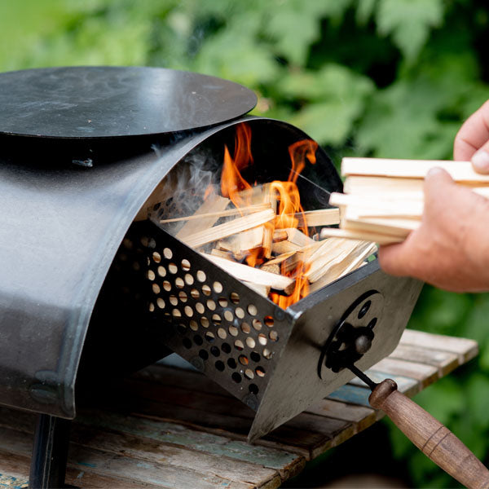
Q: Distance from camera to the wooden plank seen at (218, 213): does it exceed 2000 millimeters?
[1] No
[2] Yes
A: 1
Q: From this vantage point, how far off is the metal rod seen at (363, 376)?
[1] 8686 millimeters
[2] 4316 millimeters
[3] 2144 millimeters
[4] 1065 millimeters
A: 4
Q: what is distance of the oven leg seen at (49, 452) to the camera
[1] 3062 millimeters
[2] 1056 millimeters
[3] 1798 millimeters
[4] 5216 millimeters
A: 2
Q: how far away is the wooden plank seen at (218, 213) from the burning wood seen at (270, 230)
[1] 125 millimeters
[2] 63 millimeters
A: 2
